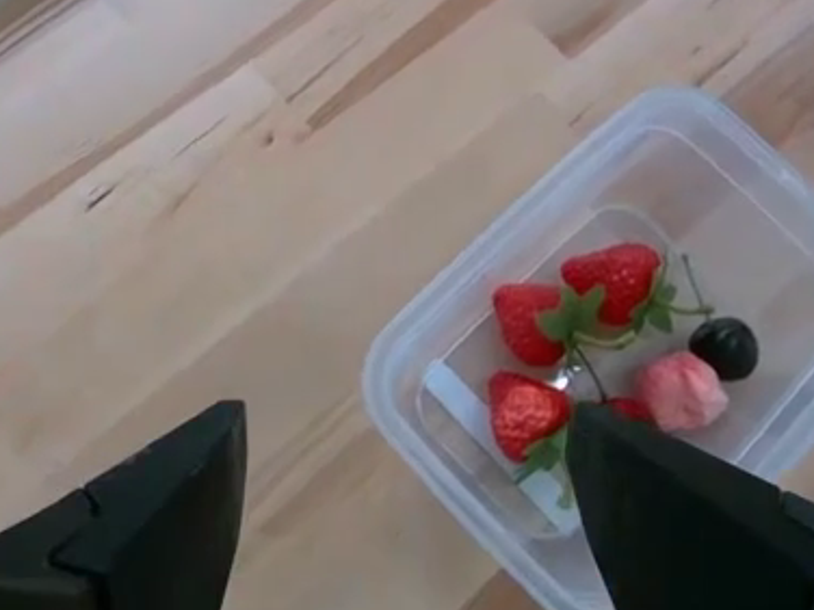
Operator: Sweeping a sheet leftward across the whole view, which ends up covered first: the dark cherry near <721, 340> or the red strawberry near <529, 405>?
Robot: The dark cherry.
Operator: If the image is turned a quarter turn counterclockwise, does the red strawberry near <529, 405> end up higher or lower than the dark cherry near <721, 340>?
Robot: Lower.
